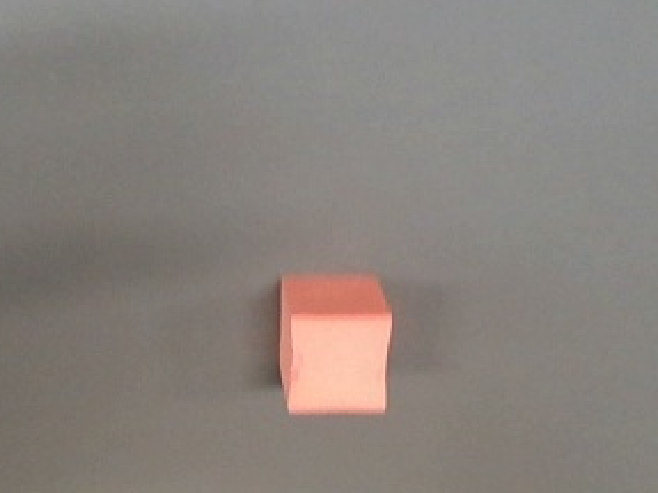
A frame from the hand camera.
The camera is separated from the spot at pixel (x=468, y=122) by 54.1 centimetres.
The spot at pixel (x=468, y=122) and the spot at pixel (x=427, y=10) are 7.1 centimetres apart.
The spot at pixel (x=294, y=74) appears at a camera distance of 51.6 centimetres.
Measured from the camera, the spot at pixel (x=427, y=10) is 51.4 centimetres away.
